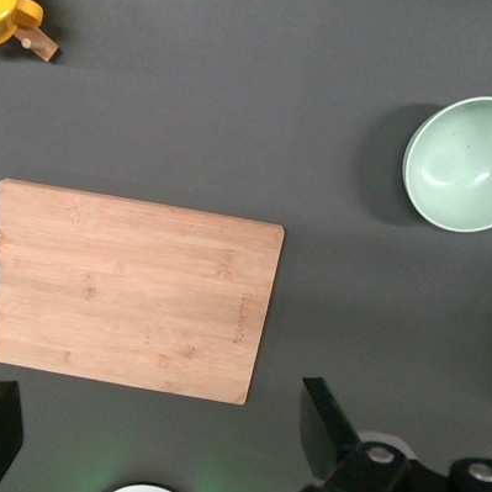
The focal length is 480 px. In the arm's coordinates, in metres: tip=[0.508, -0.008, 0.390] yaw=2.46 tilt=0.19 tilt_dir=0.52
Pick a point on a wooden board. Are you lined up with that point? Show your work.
Wooden board: at (132, 292)
Spot straight below the gripper: (206, 194)
Gap right in the image ≈ -0.089 m
Gap up in the image ≈ -0.117 m
Image right, in the arm's axes = (cos(yaw), sin(yaw)) = (cos(2.46), sin(2.46)) = (-0.777, 0.630)
Image up, in the arm's axes = (-sin(yaw), cos(yaw)) = (-0.630, -0.777)
Move = gap right × image right + gap up × image up = -0.089 × (-0.777, 0.630) + (-0.117) × (-0.630, -0.777) = (0.143, 0.035) m
Target = tip + move = (0.508, -0.008) + (0.143, 0.035) = (0.651, 0.027) m
Distance to move = √(0.143² + 0.035²) = 0.147 m
Lined up (within 0.02 m)? 0.147 ≥ 0.02, so no
